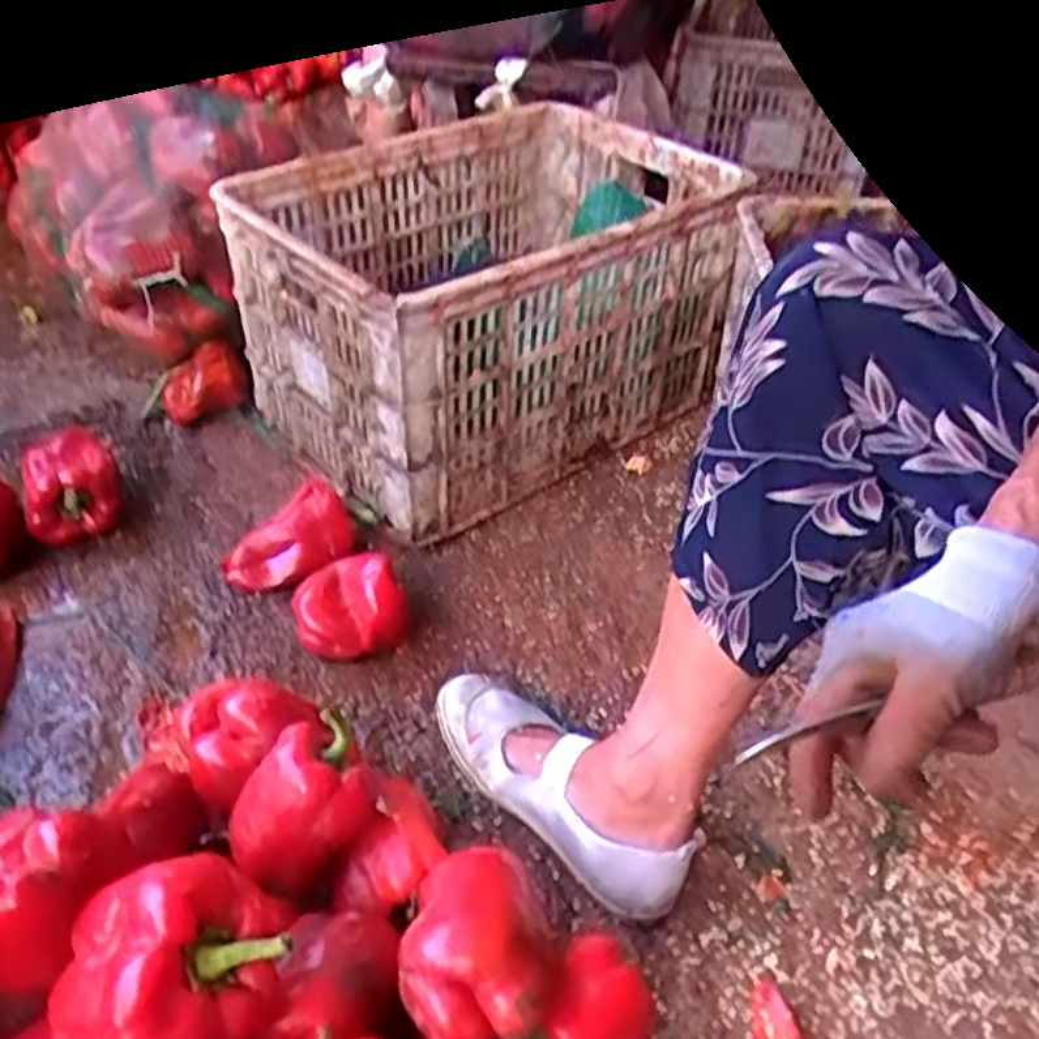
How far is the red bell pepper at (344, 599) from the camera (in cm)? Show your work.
Edge pixels: (297, 632), (405, 592)
True size ≈ 10.8 cm
Size in the image = sqrt((405 - 297)^2 + (632 - 592)^2) = 115 px
Focal length ≈ 960 px
Depth = focal length * true size / size in the image = 960 * 10.8 / 115 = 90.2 cm
